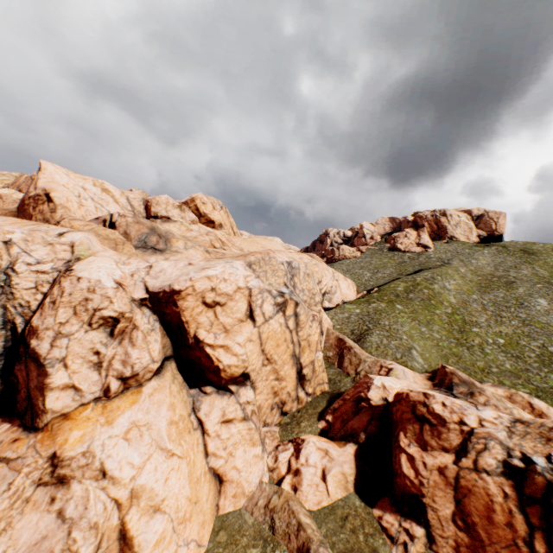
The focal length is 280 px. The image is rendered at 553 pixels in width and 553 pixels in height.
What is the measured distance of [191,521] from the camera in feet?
51.0

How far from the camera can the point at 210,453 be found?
19.0m

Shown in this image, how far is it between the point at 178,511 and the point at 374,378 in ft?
61.6

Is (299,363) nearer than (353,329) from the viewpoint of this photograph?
Yes

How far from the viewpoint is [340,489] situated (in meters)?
18.8

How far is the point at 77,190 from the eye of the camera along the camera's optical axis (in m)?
34.1

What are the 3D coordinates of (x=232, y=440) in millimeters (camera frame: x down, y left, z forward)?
(11696, 3117, 19750)

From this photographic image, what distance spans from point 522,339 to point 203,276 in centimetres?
4752

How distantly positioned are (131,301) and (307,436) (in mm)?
17628

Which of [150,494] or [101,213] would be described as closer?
[150,494]

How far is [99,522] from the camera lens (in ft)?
41.7

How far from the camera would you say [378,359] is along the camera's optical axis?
32844mm

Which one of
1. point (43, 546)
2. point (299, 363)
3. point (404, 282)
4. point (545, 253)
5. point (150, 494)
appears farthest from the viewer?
point (545, 253)

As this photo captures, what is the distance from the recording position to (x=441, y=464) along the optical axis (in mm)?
16953

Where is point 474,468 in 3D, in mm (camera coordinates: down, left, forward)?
(11179, -11531, 16078)

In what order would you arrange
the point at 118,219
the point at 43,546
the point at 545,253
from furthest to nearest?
1. the point at 545,253
2. the point at 118,219
3. the point at 43,546

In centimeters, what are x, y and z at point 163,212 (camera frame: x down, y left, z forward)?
(-969, 1698, 4162)

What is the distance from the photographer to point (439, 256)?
3051 inches

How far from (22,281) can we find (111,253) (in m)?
6.86

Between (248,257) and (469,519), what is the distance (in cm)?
2429

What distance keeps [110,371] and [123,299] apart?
496 centimetres

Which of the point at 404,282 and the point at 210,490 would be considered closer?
the point at 210,490

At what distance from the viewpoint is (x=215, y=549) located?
1530 cm
